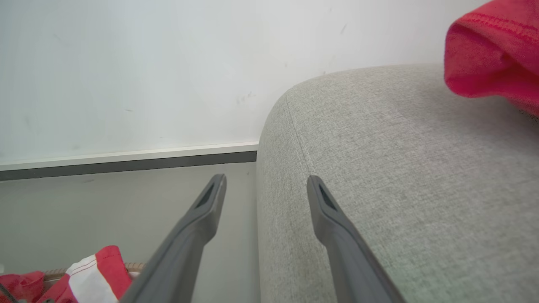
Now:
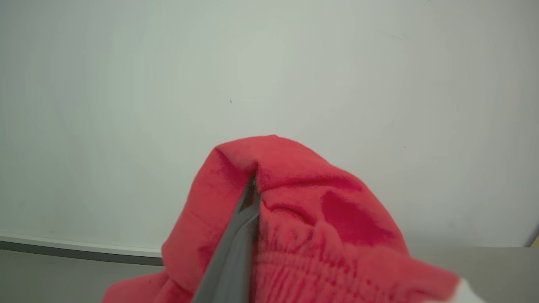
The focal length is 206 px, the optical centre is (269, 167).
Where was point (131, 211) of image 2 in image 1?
[130, 99]
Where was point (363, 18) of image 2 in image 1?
out of view
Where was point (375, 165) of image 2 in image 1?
out of view
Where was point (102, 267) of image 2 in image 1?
[126, 176]
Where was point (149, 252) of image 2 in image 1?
[171, 150]
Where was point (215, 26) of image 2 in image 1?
out of view
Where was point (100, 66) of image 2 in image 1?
out of view
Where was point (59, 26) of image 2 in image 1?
out of view
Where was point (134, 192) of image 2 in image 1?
[123, 68]
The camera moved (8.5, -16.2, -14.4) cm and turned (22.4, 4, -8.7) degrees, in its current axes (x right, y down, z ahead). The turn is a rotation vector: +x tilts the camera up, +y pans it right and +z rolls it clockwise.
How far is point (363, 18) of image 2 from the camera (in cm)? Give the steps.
Same point in image 1: out of view, so can't triangulate
Depth ≈ 49.7 cm
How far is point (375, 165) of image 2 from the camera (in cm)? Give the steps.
Same point in image 1: out of view, so can't triangulate
Depth ≈ 64.2 cm
